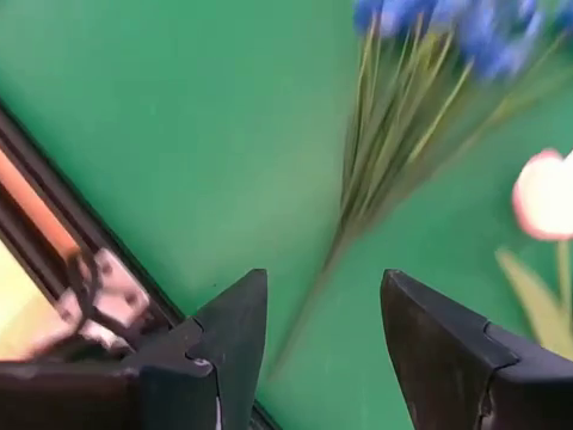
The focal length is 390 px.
If someone viewed this photo upside down, would the leaf located at (x=550, y=321) look higher than the stem located at (x=564, y=244) to them? Answer: yes
In a 180-degree rotated copy of this photo, is the gripper to the right of the leaf located at (x=550, y=321)? Answer: yes
Pulling a blind down over this picture from the top, which disappears first: the stem located at (x=564, y=244) or the leaf located at (x=550, y=321)? Answer: the stem
Should a person facing the camera turn left to look at the stem located at (x=564, y=244)? Answer: yes
